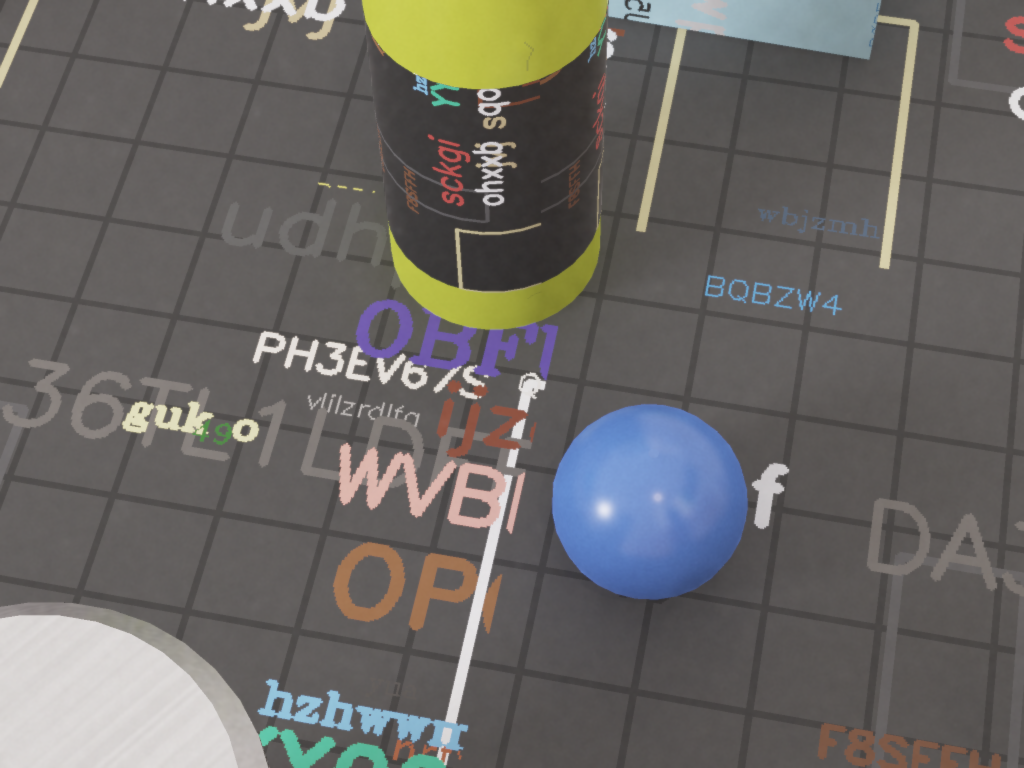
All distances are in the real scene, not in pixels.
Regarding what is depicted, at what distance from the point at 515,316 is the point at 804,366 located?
0.066 m

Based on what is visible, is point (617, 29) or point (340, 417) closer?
point (340, 417)

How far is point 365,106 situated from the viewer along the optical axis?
0.488 metres

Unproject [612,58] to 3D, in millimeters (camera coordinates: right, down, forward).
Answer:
(25, -81, 495)

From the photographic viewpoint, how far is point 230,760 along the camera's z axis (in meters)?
0.284

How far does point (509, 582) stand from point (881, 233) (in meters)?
0.125

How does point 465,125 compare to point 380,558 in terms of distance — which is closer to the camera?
point 465,125

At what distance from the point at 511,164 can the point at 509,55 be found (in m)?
0.033

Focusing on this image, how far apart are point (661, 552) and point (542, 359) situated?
2.94 inches

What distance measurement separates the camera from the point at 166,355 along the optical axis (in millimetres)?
451

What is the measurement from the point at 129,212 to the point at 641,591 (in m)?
0.162

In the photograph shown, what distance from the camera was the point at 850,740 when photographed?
0.400 m

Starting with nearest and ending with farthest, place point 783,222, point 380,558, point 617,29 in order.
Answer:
point 380,558
point 783,222
point 617,29

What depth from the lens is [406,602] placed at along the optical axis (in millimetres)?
417

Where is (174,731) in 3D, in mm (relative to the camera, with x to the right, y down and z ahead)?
(-49, 50, 286)

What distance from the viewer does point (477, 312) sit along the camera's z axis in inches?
17.63

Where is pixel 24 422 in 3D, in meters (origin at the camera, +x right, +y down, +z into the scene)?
(-0.109, 0.009, 0.442)

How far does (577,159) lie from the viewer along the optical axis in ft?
1.356

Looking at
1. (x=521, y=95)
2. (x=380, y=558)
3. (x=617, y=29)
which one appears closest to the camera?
(x=521, y=95)

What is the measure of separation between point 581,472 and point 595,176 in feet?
0.234

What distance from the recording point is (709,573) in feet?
1.307

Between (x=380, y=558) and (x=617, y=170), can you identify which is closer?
(x=380, y=558)

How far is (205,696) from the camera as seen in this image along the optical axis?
289mm
